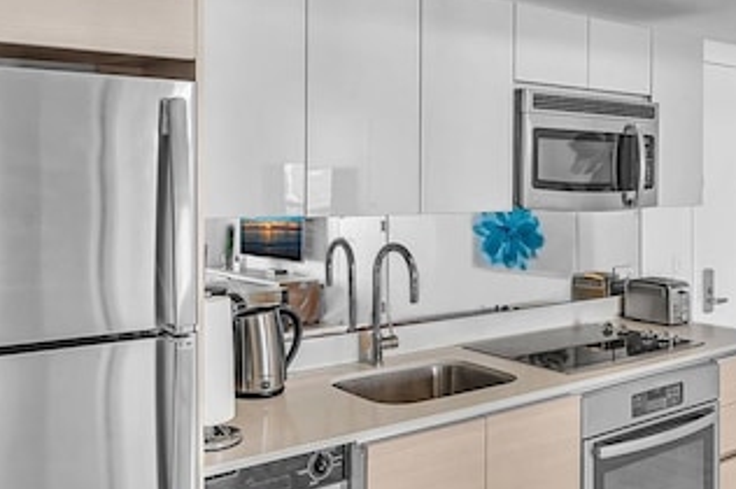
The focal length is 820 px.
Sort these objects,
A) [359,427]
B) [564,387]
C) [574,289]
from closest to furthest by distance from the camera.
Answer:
[359,427], [564,387], [574,289]

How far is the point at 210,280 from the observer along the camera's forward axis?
2685 mm

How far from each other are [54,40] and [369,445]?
120 cm

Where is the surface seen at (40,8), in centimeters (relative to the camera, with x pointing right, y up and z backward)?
(-59, 43, -154)

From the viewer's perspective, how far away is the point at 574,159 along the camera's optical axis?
2.99 meters

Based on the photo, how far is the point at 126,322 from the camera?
1.64 metres

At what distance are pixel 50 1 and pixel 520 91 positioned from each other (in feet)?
5.61

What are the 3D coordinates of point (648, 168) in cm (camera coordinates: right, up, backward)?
(115, 31, -325)

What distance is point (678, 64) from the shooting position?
344 cm

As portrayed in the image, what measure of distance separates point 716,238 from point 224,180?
116 inches

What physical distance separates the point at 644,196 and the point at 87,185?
2.33 metres

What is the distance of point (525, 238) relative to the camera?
340 cm

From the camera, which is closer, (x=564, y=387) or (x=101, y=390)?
(x=101, y=390)

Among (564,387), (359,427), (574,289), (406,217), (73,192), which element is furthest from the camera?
(574,289)

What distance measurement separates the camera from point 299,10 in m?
2.33

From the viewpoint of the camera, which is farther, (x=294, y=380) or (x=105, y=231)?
(x=294, y=380)

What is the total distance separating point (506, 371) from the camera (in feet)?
9.07

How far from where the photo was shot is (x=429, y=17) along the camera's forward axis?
262 cm

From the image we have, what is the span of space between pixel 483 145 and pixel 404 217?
0.43 metres

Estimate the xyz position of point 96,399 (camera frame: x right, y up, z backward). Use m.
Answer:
(-0.51, -0.29, -1.61)

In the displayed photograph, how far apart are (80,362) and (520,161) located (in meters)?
1.72

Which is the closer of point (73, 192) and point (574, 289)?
point (73, 192)

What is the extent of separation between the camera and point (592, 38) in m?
3.07
